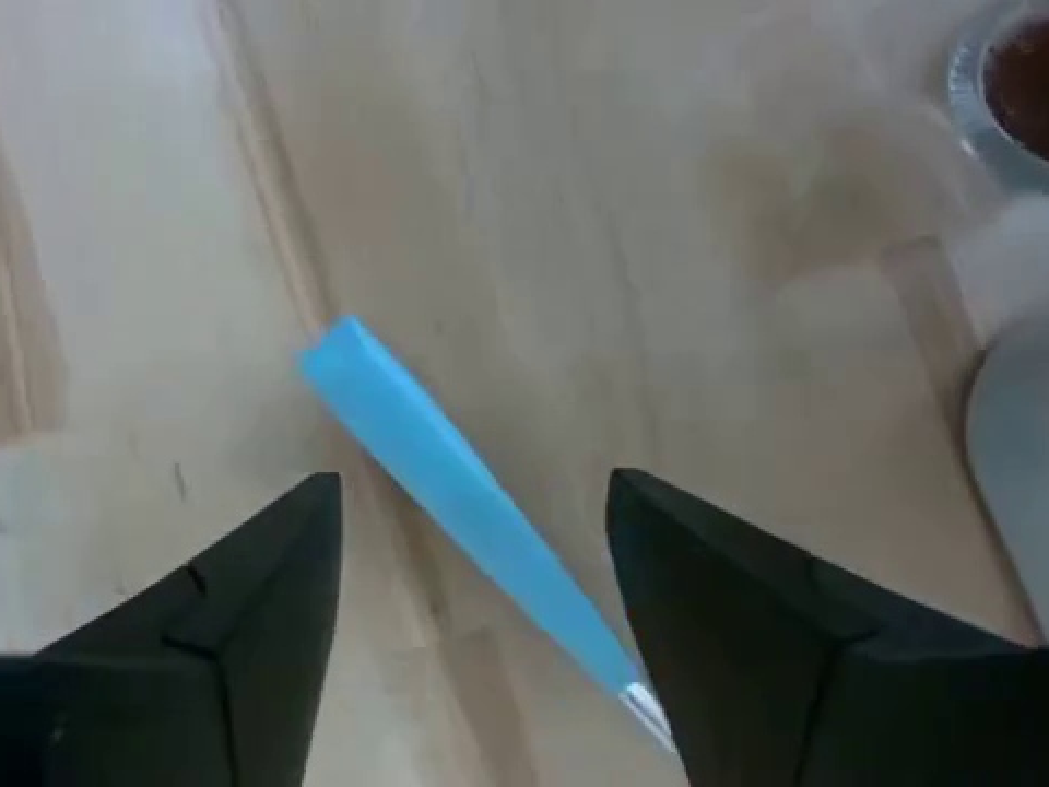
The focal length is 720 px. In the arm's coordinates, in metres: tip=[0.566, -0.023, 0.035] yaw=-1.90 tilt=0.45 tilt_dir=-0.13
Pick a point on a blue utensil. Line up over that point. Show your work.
Blue utensil: pixel (460, 503)
Where the gripper would land: (491, 498)
Error right in the image ≈ -0.006 m
Error up in the image ≈ -0.001 m
Image right, in the arm's axes = (cos(yaw), sin(yaw)) = (cos(-1.90), sin(-1.90)) = (-0.323, -0.946)
Image up, in the arm's axes = (-sin(yaw), cos(yaw)) = (0.946, -0.323)
Move = error right × image right + error up × image up = -0.006 × (-0.323, -0.946) + (-0.001) × (0.946, -0.323) = (0.001, 0.006) m
Goal = tip + move = (0.566, -0.023) + (0.001, 0.006) = (0.567, -0.017) m
Distance to move = √(0.001² + 0.006²) = 0.006 m
Lined up before moving (within 0.02 m)? 0.006 < 0.02, so yes
